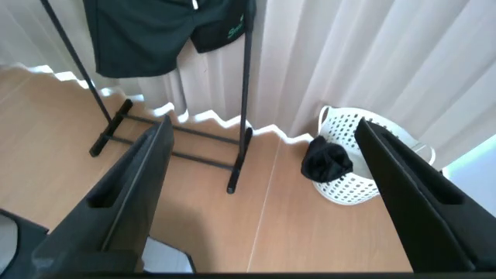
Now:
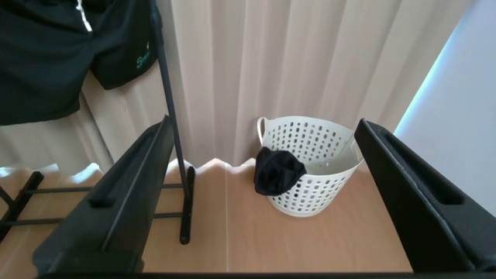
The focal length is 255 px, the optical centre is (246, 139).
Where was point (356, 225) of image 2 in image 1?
[386, 227]
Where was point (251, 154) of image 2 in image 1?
[308, 130]
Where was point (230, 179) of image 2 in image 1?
[282, 148]
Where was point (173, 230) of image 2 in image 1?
[223, 180]
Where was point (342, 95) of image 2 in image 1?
[420, 103]
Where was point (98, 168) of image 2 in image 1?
[172, 108]
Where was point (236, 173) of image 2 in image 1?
[289, 144]
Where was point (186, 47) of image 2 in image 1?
[274, 25]
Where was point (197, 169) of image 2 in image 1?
[255, 131]
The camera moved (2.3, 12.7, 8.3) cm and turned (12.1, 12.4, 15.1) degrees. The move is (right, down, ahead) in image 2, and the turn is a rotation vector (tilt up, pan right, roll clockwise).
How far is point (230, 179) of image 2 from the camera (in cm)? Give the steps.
In image 1: (282, 148)
Lens distortion: small
Without the rotation = (282, 148) rotated by (-12.1, -12.4, -15.1) degrees = (236, 200)
Parallax in y = 200 - 179 = 21 px
Pixels from centre = 200 - 139 = 61 px
Depth = (focal length * move down - pixels from centre * move ahead) / parallax = (255 * 12.7 - 61 * 8.3) / 21 = (3238.5 - 506.3) / 21 = 2732.2 / 21 = 130.1 cm
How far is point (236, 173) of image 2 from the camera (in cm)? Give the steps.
In image 1: (289, 144)
Lens distortion: small
Without the rotation = (289, 144) rotated by (-12.1, -12.4, -15.1) degrees = (241, 194)
Parallax in y = 194 - 173 = 21 px
Pixels from centre = 194 - 139 = 55 px
Depth = (focal length * move down - pixels from centre * move ahead) / parallax = (255 * 12.7 - 55 * 8.3) / 21 = (3238.5 - 456.5) / 21 = 2782 / 21 = 132.5 cm
